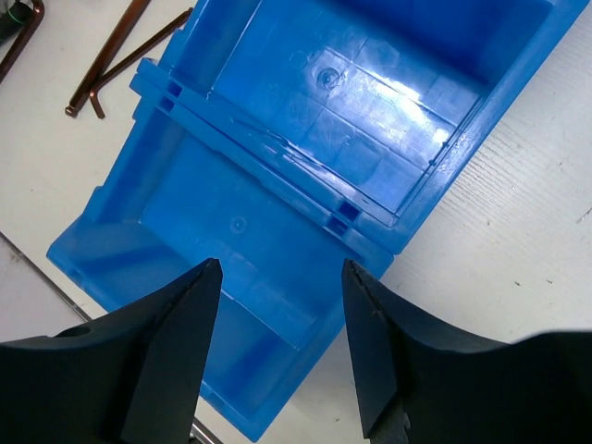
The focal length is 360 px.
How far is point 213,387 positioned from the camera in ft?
0.783

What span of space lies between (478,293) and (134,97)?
0.370 metres

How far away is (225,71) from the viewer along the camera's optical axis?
1.088ft

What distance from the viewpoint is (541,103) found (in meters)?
0.266

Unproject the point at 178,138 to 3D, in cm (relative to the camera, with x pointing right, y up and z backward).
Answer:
(-11.3, 8.5, -34.4)

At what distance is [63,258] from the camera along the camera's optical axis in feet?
0.864

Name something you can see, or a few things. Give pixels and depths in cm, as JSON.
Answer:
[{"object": "bin", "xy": [251, 149], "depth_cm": 21.7}]

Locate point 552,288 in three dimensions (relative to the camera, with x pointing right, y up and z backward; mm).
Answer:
(196, -46, -273)

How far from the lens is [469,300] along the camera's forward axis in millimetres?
291

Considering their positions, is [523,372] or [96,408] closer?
[523,372]

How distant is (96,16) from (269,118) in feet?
0.737

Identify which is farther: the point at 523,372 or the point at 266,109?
the point at 266,109

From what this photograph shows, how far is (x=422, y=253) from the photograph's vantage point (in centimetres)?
29.8

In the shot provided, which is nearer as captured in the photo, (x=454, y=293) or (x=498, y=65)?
(x=498, y=65)

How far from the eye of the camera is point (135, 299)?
0.268m

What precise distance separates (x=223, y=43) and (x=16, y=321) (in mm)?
407

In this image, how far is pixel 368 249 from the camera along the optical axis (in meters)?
0.202

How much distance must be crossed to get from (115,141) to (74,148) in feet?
0.182
